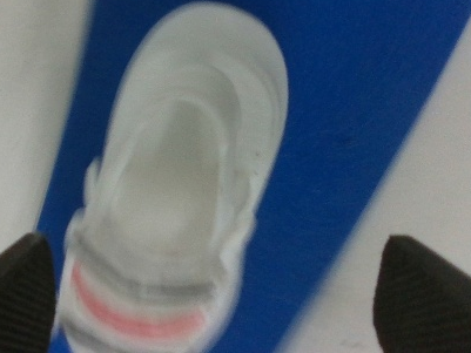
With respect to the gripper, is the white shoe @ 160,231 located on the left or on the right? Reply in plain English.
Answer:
With respect to the fingers, the white shoe @ 160,231 is located on the left.
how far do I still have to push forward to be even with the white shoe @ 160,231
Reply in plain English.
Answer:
Ignoring sideways offset, the white shoe @ 160,231 is ahead of the fingertips along the tool axis by 5.4 centimetres.
